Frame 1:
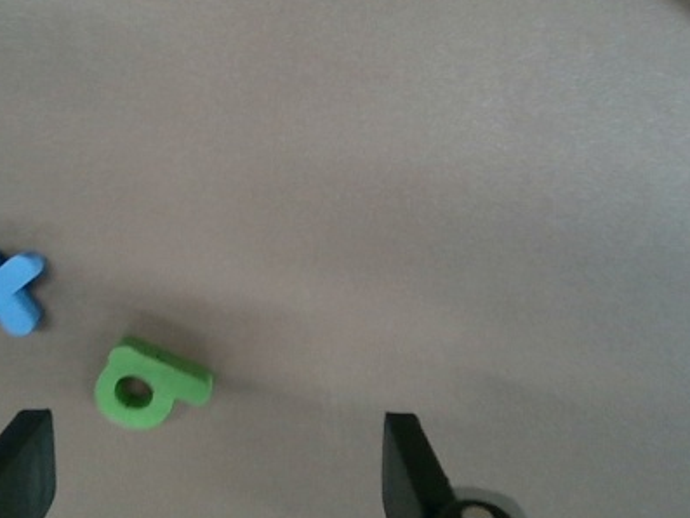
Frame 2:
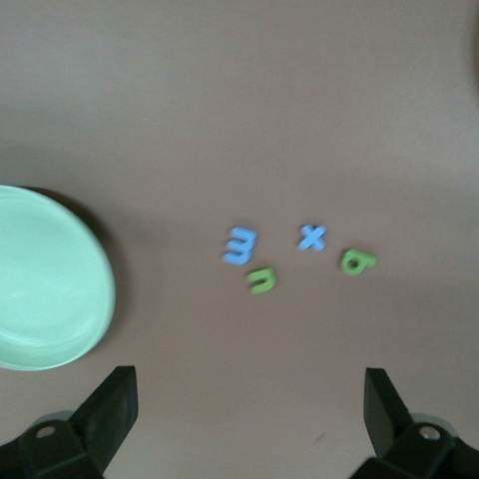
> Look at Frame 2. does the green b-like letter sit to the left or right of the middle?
right
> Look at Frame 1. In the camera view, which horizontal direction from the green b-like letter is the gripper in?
right
